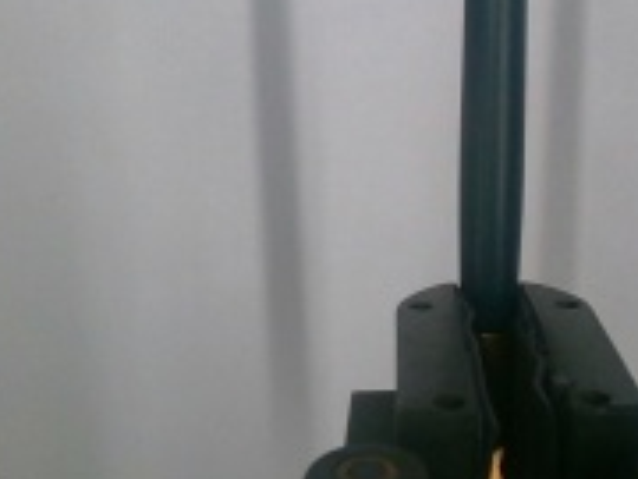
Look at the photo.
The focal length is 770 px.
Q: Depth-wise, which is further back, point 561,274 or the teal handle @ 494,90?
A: point 561,274
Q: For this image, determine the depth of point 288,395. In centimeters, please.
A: 18.2 centimeters
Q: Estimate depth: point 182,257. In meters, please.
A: 0.179 meters
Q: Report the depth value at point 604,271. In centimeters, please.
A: 17.0 centimeters
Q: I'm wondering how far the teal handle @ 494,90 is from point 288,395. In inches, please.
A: 4.5 inches
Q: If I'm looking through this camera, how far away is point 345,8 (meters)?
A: 0.168 meters
